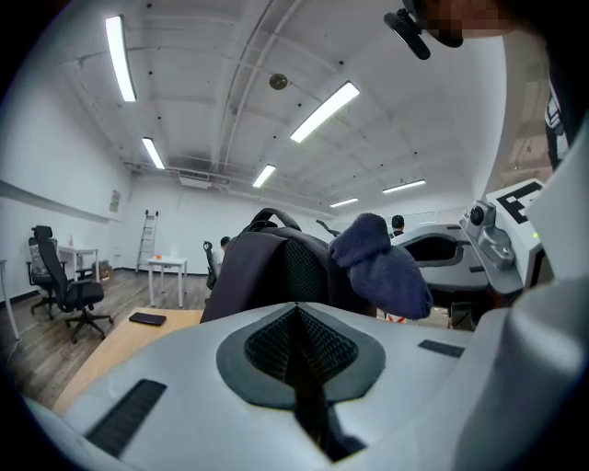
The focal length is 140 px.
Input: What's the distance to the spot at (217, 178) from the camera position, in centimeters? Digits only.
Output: 376.5
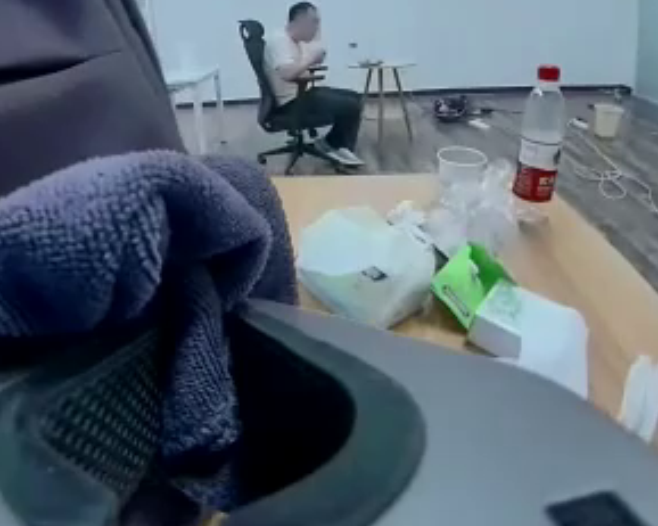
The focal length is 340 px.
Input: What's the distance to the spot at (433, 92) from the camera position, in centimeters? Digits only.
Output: 420.3
